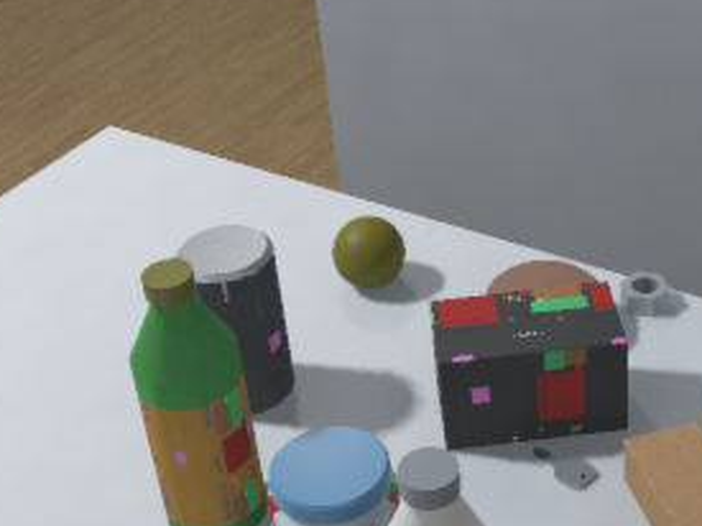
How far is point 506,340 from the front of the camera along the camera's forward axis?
929 millimetres

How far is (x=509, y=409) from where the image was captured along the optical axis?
3.092ft

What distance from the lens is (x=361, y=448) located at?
0.830m

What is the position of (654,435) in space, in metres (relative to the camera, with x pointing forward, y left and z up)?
(0.899, -0.192, -0.109)

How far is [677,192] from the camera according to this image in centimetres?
146.1

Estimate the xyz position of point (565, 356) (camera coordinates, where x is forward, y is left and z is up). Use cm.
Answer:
(91.9, -13.8, -6.0)

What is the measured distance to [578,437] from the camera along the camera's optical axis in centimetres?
95.7

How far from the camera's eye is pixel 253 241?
972 mm

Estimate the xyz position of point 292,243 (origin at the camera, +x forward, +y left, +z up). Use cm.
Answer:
(118.5, 4.7, 1.5)

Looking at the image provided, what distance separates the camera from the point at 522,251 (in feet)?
3.746

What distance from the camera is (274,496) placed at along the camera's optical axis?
815mm

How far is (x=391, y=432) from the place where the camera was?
0.982m
